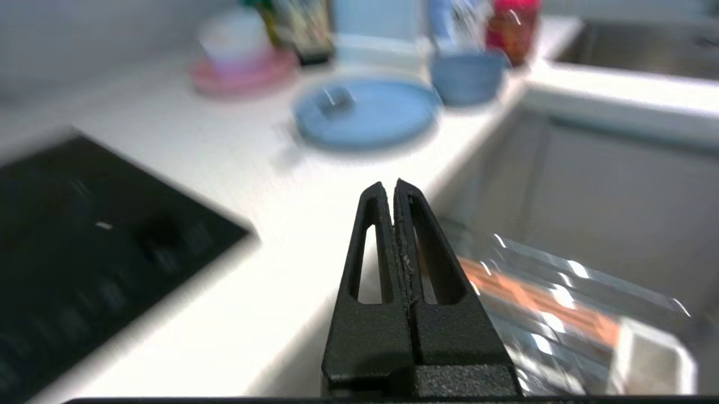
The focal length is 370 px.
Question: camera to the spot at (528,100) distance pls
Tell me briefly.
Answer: Roughly 59.8 cm.

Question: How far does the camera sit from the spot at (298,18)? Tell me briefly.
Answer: It's about 66.1 cm away.

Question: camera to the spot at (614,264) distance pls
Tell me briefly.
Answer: The spot at (614,264) sits about 69.5 cm away.

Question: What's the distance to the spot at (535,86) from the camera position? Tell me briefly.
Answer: Somewhere near 57.9 cm.

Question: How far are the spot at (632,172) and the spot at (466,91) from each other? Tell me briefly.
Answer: ~31.6 cm

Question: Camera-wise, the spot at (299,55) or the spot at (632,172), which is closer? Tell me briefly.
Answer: The spot at (632,172) is closer to the camera.

